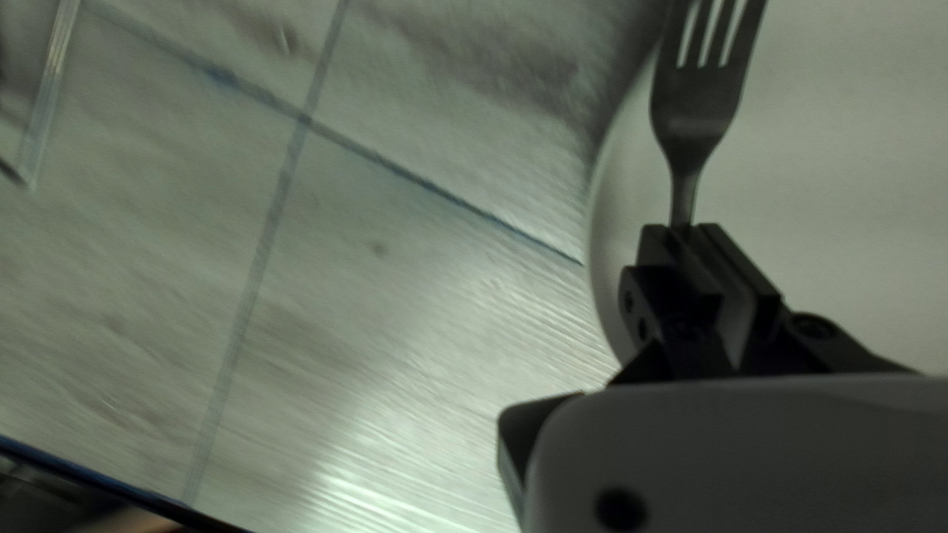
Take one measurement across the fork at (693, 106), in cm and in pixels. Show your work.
True size ≈ 2.2 cm
Edge pixels: (651, 95), (733, 117)
Size in pixels = √((733 - 651)² + (117 - 95)²) = 85 px
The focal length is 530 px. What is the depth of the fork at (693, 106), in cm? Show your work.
Depth = focal length · true size / size in pixels = 530 · 2.2 / 85 = 13.7 cm
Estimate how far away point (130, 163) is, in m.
0.240
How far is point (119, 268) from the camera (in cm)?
27.2
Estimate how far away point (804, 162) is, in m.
0.204
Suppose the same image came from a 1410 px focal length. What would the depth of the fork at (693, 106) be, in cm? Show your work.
Depth = focal length · true size / size in pixels = 1410 · 2.2 / 85 = 36.5 cm
